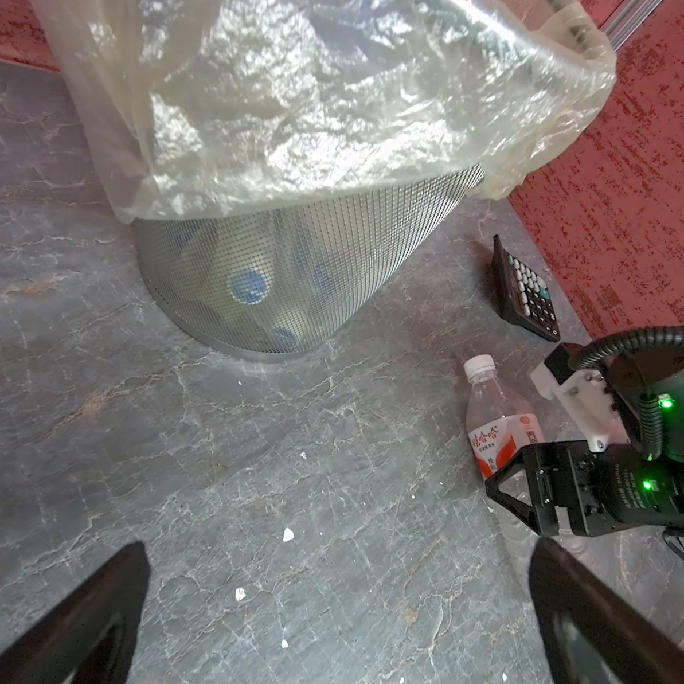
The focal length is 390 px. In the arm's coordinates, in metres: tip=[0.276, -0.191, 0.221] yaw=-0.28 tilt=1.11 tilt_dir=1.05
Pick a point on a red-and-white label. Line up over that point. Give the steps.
Red-and-white label: pixel (509, 433)
Where the gripper would land: (195, 600)
Gap right in the image ~ 0.284 m
Gap up in the image ~ 0.140 m
Image right, in the arm's axes = (cos(yaw), sin(yaw)) = (cos(-0.28), sin(-0.28)) = (0.961, -0.276)
Image up, in the arm's axes = (-sin(yaw), cos(yaw)) = (0.276, 0.961)
Move = gap right * image right + gap up * image up = 0.284 * (0.961, -0.276) + 0.140 * (0.276, 0.961) = (0.312, 0.056) m
New position = tip + move = (0.276, -0.191) + (0.312, 0.056) = (0.588, -0.135) m
Distance to move = sqrt(0.312**2 + 0.056**2) = 0.317 m
Lined up before the move (within 0.02 m)? 0.317 >= 0.02, so no
